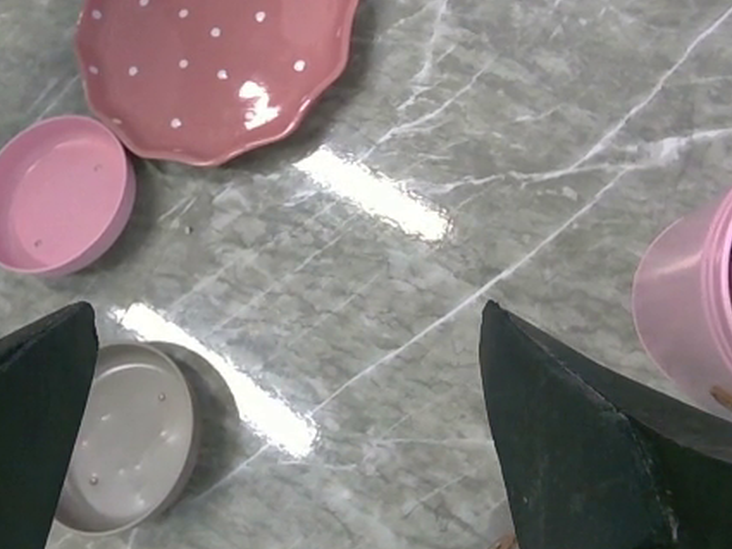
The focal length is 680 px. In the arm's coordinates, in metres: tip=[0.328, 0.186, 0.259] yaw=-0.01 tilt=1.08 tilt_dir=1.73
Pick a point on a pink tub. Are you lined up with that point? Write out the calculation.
Pink tub: at (686, 276)
Where the gripper would land if it went straight down: (435, 344)
Offset right in the picture: about 0.109 m
Offset up in the picture: about 0.023 m
Picture right, in the arm's axes = (cos(yaw), sin(yaw)) = (cos(-0.01), sin(-0.01)) = (1.000, -0.010)
Picture up, in the arm's axes = (-sin(yaw), cos(yaw)) = (0.010, 1.000)
Move = offset right * picture right + offset up * picture up = 0.109 * (1.000, -0.010) + 0.023 * (0.010, 1.000) = (0.109, 0.022) m
New position = tip + move = (0.328, 0.186) + (0.109, 0.022) = (0.437, 0.208) m
Length of the move = sqrt(0.109^2 + 0.022^2) = 0.111 m
Lined up (within 0.02 m)? 0.111 >= 0.02, so no
